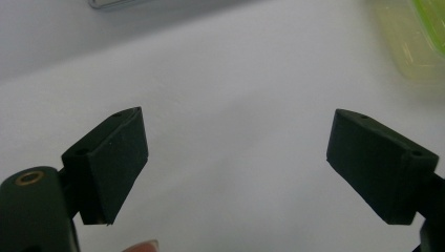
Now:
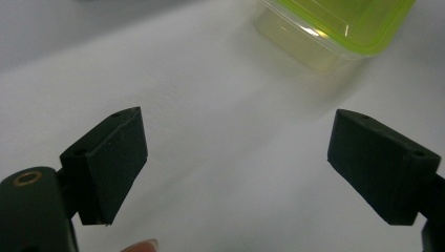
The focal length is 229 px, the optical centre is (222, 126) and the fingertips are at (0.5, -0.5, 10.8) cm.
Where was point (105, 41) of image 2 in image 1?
[120, 49]
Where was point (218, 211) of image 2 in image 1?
[218, 212]
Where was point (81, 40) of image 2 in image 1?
[98, 48]
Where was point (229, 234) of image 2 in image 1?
[227, 234]
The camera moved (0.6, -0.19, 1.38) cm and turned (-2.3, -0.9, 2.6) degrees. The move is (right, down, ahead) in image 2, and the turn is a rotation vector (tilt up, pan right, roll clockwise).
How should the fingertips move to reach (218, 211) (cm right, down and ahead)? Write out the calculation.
Same point in image 1: (218, 212)
Lens distortion: small
Without the rotation = (218, 212) rotated by (2.3, 0.9, -2.6) degrees = (225, 202)
Shift in y = 202 - 211 = -9 px, too small to triangulate
Depth ≈ 15.2 cm
Right of the camera = (x - centre x) · depth / focal length = (218 - 222) · 15.2 / 229 = -0.3 cm
Down from the camera = (y - centre y) · depth / focal length = (211 - 126) · 15.2 / 229 = 5.6 cm
Offset = (right, down, depth) - fingertips = (-0.3, 5.6, 15.2) - (0.5, -0.5, 10.8) = (-0.8, 6.1, 4.4) cm
Is that point where the fingertips would close? no
